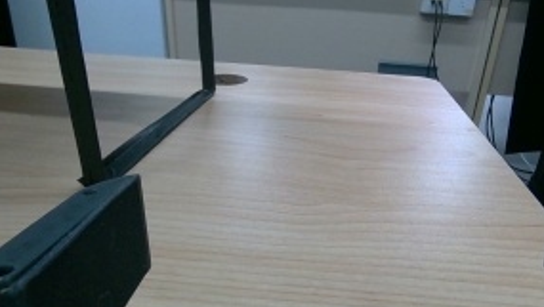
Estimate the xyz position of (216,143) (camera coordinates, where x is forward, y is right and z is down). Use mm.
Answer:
(312, -40, -7)

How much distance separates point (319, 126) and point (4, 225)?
22.4 centimetres

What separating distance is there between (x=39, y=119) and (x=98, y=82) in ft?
0.301

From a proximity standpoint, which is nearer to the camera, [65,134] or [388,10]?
[65,134]

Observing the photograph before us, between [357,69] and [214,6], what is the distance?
22.12 inches

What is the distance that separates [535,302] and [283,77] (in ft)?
1.246

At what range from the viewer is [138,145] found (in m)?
0.306

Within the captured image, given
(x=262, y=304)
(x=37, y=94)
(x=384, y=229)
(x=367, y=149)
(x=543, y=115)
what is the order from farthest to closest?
(x=543, y=115)
(x=37, y=94)
(x=367, y=149)
(x=384, y=229)
(x=262, y=304)

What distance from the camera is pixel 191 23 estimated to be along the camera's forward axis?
1.564 meters

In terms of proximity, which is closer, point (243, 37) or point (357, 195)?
point (357, 195)

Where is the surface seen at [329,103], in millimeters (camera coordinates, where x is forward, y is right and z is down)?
(407, 57, -49)

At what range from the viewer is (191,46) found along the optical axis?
159.5 cm

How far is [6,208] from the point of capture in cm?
23.2

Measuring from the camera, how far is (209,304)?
163 millimetres

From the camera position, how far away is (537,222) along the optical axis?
21.6cm

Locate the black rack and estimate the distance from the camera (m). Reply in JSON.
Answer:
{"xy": [75, 56], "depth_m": 0.208}

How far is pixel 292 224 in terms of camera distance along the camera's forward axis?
0.704 feet

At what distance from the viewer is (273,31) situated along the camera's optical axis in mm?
1501
